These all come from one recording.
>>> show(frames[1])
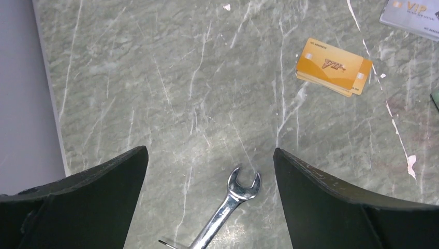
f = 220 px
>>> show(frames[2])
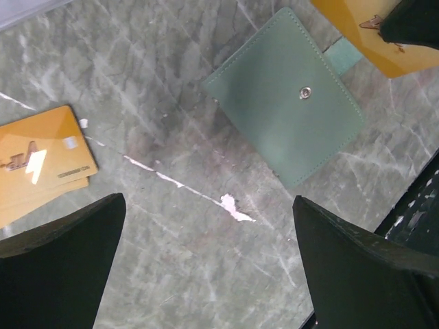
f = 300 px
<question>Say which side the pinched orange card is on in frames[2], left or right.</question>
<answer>right</answer>
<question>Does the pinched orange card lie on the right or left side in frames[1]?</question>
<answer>right</answer>
